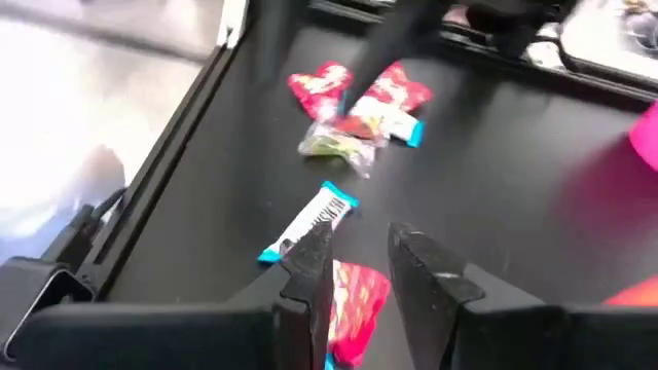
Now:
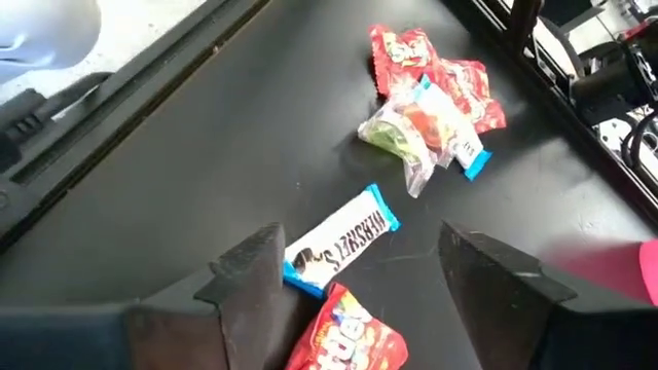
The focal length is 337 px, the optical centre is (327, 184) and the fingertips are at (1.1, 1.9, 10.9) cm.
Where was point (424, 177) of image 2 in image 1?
[368, 161]
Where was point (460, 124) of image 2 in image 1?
[385, 112]
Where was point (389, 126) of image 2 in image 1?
[320, 138]
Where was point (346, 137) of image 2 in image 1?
[299, 158]
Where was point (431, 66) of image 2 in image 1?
[348, 82]
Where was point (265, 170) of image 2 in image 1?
[243, 202]
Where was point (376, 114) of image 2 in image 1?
[308, 134]
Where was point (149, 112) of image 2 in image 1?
[157, 198]
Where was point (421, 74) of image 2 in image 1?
[339, 92]
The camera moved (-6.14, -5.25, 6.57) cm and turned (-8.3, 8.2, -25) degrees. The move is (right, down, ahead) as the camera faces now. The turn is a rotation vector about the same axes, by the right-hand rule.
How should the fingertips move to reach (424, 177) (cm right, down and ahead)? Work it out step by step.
Same point in image 1: (368, 161)
Lens distortion: small
With the camera's turn undone = (368, 161) rotated by (8.3, -8.2, 25) degrees = (338, 122)
Shift in x = 338 − 424 = -86 px
Pixels from centre = 338 − 327 = 11 px
Depth = (focal length × move right − pixels from centre × move ahead) ÷ shift = (337 × (-6.14) − 11 × 6.57) ÷ (-86) = (-2069.18 − 72.27) ÷ (-86) = -2141.45 ÷ (-86) = 24.9 cm
Right of the camera = (x − centre x) × depth ÷ focal length = (424 − 327) × 24.9 ÷ 337 = 7.2 cm
Down from the camera = (y − centre y) × depth ÷ focal length = (177 − 184) × 24.9 ÷ 337 = -0.5 cm
Offset = (right, down, depth) − fingertips = (7.2, -0.5, 24.9) − (1.1, 1.9, 10.9) = (6.1, -2.4, 14.0) cm
Would the fingertips close on that exact spot? no
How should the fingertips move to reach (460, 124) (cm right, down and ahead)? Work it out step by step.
Same point in image 1: (385, 112)
Lens distortion: small
With the camera's turn undone = (385, 112) rotated by (8.3, -8.2, 25) degrees = (375, 84)
Shift in x = 375 − 460 = -85 px
Pixels from centre = 375 − 327 = 48 px
Depth = (focal length × move right − pixels from centre × move ahead) ÷ shift = (337 × (-6.14) − 48 × 6.57) ÷ (-85) = (-2069.18 − 315.36) ÷ (-85) = -2384.54 ÷ (-85) = 28.1 cm
Right of the camera = (x − centre x) × depth ÷ focal length = (460 − 327) × 28.1 ÷ 337 = 11.1 cm
Down from the camera = (y − centre y) × depth ÷ focal length = (124 − 184) × 28.1 ÷ 337 = -5.0 cm
Offset = (right, down, depth) − fingertips = (11.1, -5.0, 28.1) − (1.1, 1.9, 10.9) = (10.0, -6.9, 17.2) cm
Would the fingertips close on that exact spot? no
